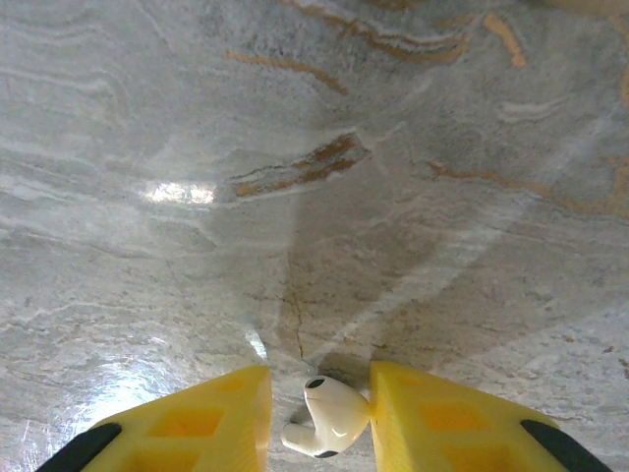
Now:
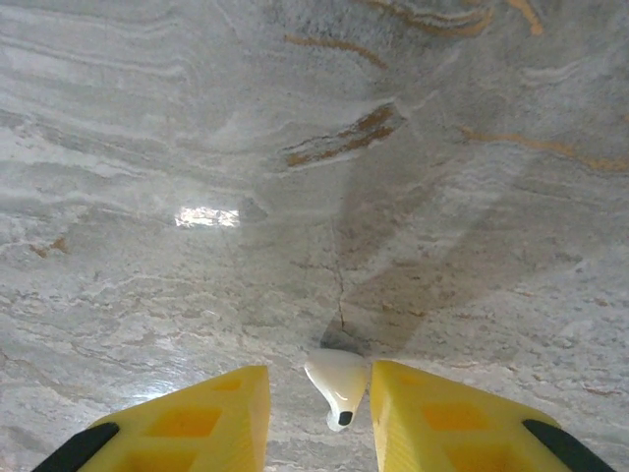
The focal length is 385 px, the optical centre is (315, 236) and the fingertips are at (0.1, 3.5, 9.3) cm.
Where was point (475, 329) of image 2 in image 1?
[439, 361]
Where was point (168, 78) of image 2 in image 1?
[90, 93]
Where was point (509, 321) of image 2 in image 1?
[475, 354]
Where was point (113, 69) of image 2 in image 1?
[20, 79]
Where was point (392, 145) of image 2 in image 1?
[354, 178]
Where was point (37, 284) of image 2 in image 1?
out of view
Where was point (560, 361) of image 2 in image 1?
[524, 390]
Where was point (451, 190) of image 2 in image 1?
[418, 227]
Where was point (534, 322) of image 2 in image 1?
[499, 355]
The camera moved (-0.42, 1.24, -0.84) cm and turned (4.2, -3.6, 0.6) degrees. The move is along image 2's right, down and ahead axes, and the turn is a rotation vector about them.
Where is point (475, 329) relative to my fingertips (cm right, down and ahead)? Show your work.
In image 1: (439, 361)
Lens distortion: small
Corrected for the turn = (439, 361) rotated by (-4.2, 3.6, -0.6) degrees = (472, 395)
Parallax in y = 395 - 329 = 66 px
Pixels from centre = 395 - 236 = 159 px
Depth = (focal length × move down - pixels from centre × move ahead) / parallax = (385 × 1.24 - 159 × (-0.84)) / 66 = (477.4 - (-133.56)) / 66 = 610.96 / 66 = 9.3 cm
Right of the camera = (x - centre x) × depth / focal length = (475 - 315) × 9.3 / 385 = 3.9 cm
Down from the camera = (y - centre y) × depth / focal length = (329 - 236) × 9.3 / 385 = 2.2 cm
Offset = (right, down, depth) - fingertips = (3.9, 2.2, 9.3) - (0.1, 3.5, 9.3) = (3.8, -1.3, 0.0) cm
Is that point where the fingertips would close? maybe
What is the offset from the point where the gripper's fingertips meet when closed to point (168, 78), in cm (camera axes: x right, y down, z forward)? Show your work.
In image 1: (90, 93)
Lens distortion: small
Corrected for the turn = (90, 93) rotated by (-4.2, 3.6, -0.6) degrees = (125, 131)
Parallax in y = 131 - 78 = 53 px
Pixels from centre = 131 - 236 = -105 px
Depth = (focal length × move down - pixels from centre × move ahead) / parallax = (385 × 1.24 - (-105) × (-0.84)) / 53 = (477.4 - 88.2) / 53 = 389.2 / 53 = 7.3 cm
Right of the camera = (x - centre x) × depth / focal length = (168 - 315) × 7.3 / 385 = -2.8 cm
Down from the camera = (y - centre y) × depth / focal length = (78 - 236) × 7.3 / 385 = -3.0 cm
Offset = (right, down, depth) - fingertips = (-2.8, -3.0, 7.3) - (0.1, 3.5, 9.3) = (-2.9, -6.5, -2.0) cm
Is that point where the fingertips would close? no
